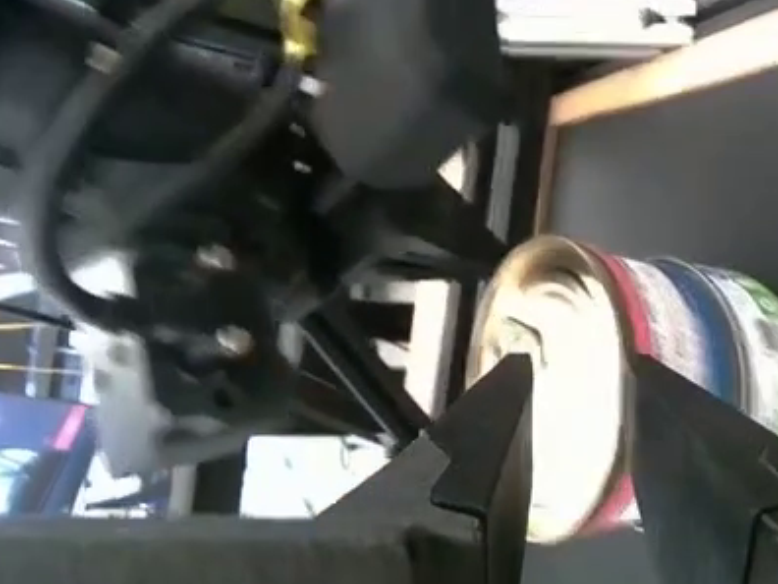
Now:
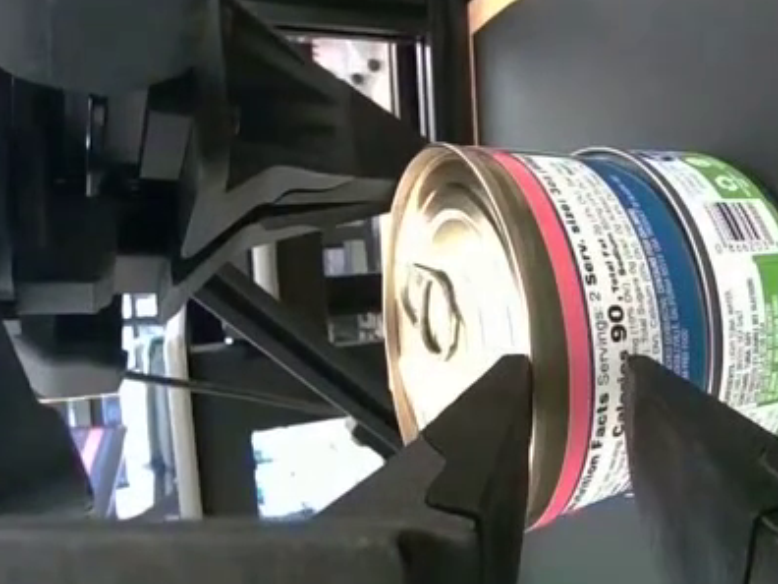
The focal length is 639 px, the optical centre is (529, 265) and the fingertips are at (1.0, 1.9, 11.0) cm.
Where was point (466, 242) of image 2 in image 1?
[559, 311]
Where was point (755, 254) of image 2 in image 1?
out of view
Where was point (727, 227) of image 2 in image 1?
[765, 338]
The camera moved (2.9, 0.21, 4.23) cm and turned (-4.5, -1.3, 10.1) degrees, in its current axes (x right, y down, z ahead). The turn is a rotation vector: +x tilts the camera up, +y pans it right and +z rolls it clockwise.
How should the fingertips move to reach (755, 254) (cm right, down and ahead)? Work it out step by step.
Match in image 1: out of view, so can't triangulate
Depth by eye ≈ 12.9 cm
Right of the camera = (x - centre x) × depth / focal length = (755 - 529) × 12.9 / 639 = 4.6 cm
Down from the camera = (y - centre y) × depth / focal length = (254 - 265) × 12.9 / 639 = -0.2 cm
From the fingertips = (right, down, depth) - fingertips = (4.6, -0.2, 12.9) - (1.0, 1.9, 11.0) = (3.6, -2.1, 1.9) cm
Between the fingers? no
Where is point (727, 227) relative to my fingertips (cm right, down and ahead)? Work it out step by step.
Match in image 1: (765, 338)
Lens distortion: small
Corrected for the turn = (765, 338) rotated by (4.5, 1.3, -10.1) degrees = (786, 244)
Disparity in x = 786 - 727 = 59 px
Pixels from centre = 786 - 529 = 257 px
Depth = (focal length × move right - pixels from centre × move ahead) / disparity = (639 × 2.9 - 257 × 4.23) / 59 = (1853.1 - 1087.11) / 59 = 765.99 / 59 = 13.0 cm
Right of the camera = (x - centre x) × depth / focal length = (727 - 529) × 13.0 / 639 = 4.0 cm
Down from the camera = (y - centre y) × depth / focal length = (227 - 265) × 13.0 / 639 = -0.8 cm
From the fingertips = (right, down, depth) - fingertips = (4.0, -0.8, 13.0) - (1.0, 1.9, 11.0) = (3.0, -2.7, 2.0) cm
Between the fingers? no
